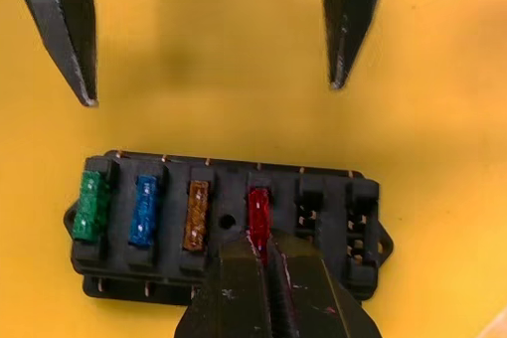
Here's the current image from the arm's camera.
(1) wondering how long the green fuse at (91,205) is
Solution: Approximately 2.2 cm.
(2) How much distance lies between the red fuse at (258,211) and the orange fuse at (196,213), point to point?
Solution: Approximately 1.9 cm.
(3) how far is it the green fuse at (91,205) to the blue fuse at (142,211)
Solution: Approximately 1.5 cm.
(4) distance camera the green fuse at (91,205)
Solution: Approximately 11.6 cm.
